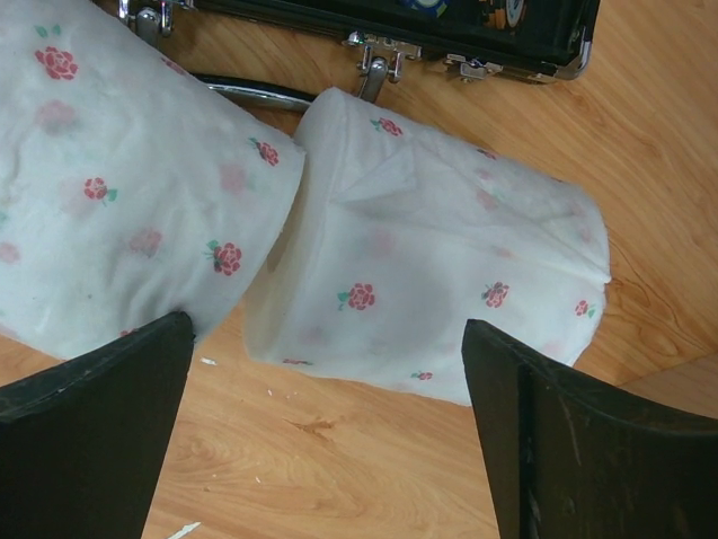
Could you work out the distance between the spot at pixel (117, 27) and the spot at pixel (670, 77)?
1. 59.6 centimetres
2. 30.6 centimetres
2

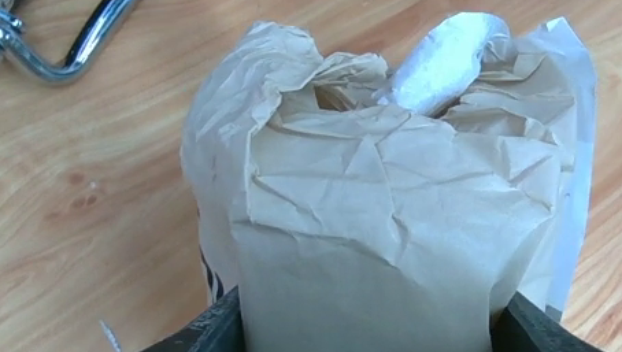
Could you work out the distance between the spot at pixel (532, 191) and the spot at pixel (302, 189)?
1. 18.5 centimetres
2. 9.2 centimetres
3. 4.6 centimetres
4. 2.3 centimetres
3

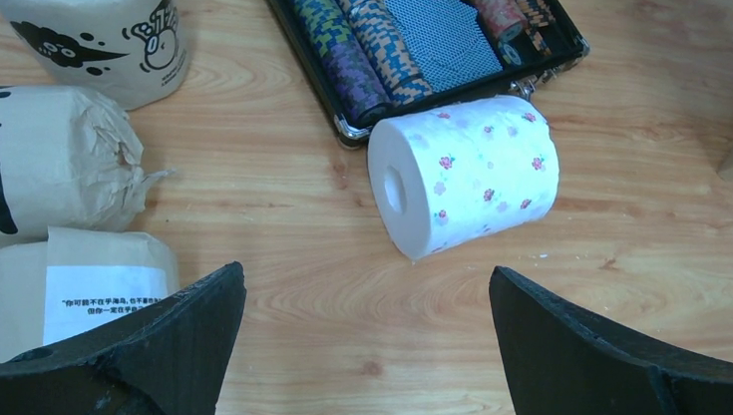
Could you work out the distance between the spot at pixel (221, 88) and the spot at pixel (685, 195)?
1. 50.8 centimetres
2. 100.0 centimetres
1

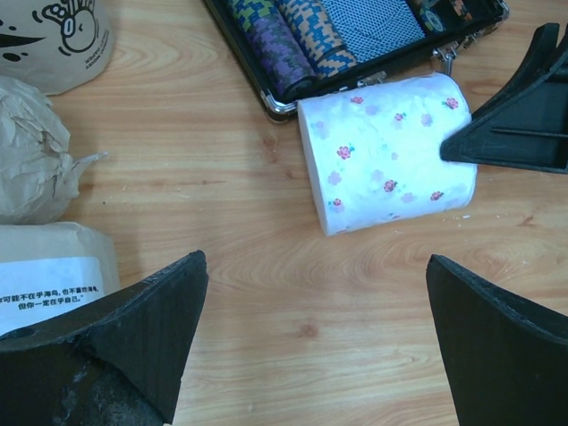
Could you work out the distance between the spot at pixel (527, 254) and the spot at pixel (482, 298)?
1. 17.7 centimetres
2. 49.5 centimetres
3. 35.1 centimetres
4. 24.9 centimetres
3

